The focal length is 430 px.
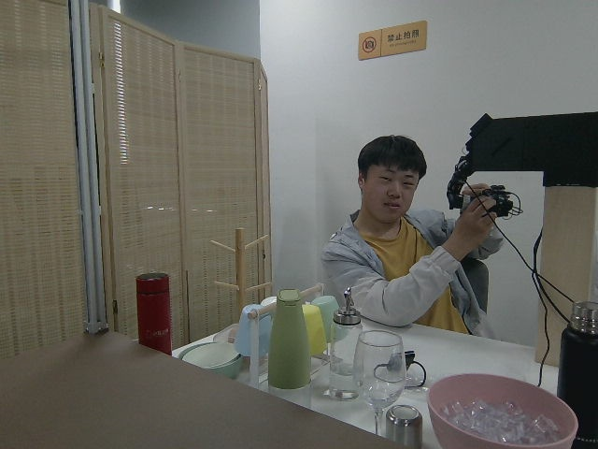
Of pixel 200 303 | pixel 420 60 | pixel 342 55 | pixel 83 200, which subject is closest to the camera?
pixel 83 200

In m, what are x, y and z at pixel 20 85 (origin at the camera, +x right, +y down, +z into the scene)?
(-0.783, -0.396, 1.210)

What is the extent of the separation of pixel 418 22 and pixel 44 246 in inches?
81.74

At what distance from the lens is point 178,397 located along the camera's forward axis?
641 millimetres

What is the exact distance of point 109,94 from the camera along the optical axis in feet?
4.572

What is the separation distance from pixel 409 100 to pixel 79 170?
1940 millimetres

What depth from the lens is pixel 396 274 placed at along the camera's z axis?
1.308m

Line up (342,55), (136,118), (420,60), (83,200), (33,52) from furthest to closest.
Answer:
(342,55), (420,60), (136,118), (33,52), (83,200)

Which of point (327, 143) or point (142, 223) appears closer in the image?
point (142, 223)

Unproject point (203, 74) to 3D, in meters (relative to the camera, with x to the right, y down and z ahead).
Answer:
(-0.394, -0.624, 1.776)

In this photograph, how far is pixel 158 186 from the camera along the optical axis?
162.0 cm

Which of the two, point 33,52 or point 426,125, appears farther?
point 426,125

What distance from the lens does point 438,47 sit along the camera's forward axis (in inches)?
89.45

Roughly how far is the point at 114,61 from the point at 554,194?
1.322 metres

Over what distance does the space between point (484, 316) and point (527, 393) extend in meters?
0.796

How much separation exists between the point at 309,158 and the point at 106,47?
1560 mm

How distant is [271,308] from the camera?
84.2 centimetres

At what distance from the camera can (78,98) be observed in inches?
32.50

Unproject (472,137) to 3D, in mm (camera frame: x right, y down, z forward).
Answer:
(402, -210, 1012)

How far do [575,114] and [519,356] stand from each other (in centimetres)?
54.6

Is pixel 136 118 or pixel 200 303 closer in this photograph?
pixel 136 118

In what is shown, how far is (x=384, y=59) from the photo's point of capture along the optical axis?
7.994ft

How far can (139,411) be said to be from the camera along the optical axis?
605 mm
